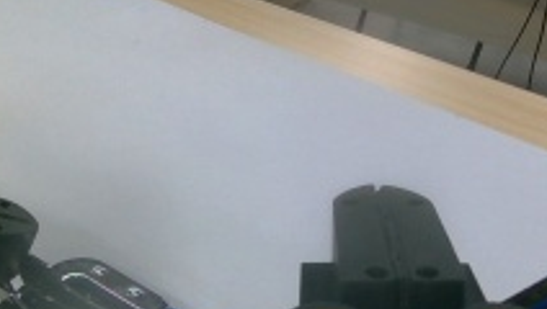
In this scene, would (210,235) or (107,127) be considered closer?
(210,235)

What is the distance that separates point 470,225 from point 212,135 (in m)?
0.142

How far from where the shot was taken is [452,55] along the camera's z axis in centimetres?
146.4

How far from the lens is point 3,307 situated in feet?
0.631

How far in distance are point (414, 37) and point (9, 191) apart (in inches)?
54.11

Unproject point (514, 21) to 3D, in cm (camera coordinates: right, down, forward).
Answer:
(58.8, -32.3, 133.7)

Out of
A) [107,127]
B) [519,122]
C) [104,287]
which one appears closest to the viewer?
[104,287]

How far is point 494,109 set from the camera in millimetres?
374

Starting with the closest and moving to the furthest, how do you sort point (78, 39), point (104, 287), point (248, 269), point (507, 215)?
point (104, 287) → point (248, 269) → point (507, 215) → point (78, 39)

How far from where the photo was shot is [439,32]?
4.770ft

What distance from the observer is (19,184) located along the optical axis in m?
0.273

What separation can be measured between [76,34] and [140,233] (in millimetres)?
209

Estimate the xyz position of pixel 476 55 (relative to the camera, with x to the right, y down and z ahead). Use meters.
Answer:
(0.523, -0.255, 1.421)

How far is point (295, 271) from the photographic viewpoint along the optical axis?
229 mm

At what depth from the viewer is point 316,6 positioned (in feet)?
5.326

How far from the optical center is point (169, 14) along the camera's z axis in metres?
0.434

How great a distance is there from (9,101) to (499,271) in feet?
0.907

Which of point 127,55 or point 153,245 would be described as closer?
point 153,245

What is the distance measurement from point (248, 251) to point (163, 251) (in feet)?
0.116

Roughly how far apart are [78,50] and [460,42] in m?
1.234

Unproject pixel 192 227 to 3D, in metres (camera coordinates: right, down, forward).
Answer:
(-0.035, 0.033, 0.250)

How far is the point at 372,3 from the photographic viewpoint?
1519mm
